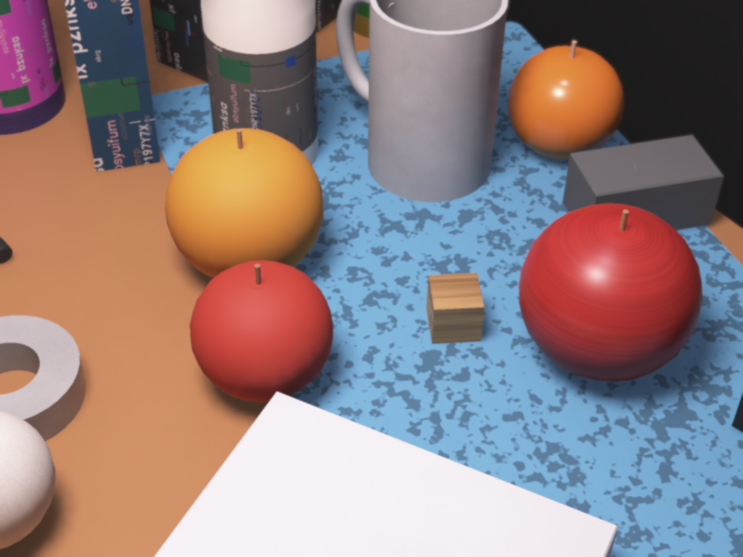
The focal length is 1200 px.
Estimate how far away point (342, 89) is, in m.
0.735
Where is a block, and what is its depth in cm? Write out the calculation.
Location: (648, 180)
Opposite edges: (569, 162), (720, 188)
Apparent size = √((720 − 569)² + (188 − 162)²) = 153 px
Actual size ≈ 7.9 cm
Depth = focal length × actual size / apparent size = 1200 × 7.9 / 153 = 62.0 cm
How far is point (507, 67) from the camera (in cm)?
75.4
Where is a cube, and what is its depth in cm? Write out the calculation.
Location: (455, 308)
Opposite edges: (453, 274), (457, 342)
Apparent size = √((457 − 453)² + (342 − 274)²) = 68 px
Actual size ≈ 3.3 cm
Depth = focal length × actual size / apparent size = 1200 × 3.3 / 68 = 58.2 cm
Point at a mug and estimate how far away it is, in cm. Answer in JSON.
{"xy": [428, 91], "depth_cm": 60.7}
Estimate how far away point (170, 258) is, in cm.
62.2
